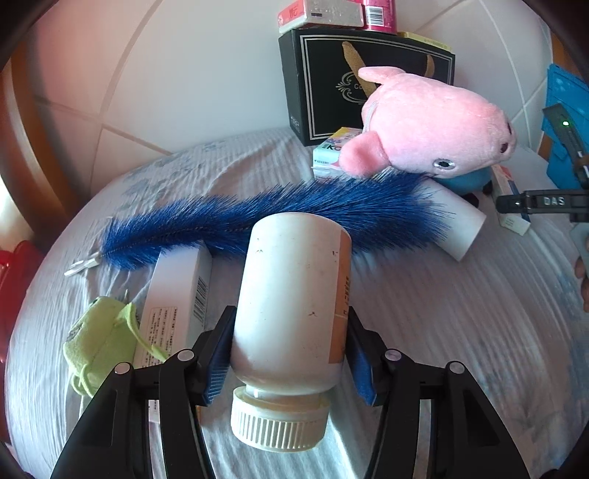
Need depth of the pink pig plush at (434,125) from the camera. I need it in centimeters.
Depth: 9.6 centimeters.

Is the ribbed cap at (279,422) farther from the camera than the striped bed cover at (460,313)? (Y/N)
N

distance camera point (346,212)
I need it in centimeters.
Estimated at 15.9 centimeters.

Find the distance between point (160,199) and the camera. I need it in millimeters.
Roughly 265 millimeters from the viewpoint.

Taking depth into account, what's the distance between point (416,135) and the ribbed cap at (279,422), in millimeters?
Just about 161 millimeters.

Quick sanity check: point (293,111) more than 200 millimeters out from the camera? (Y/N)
Y

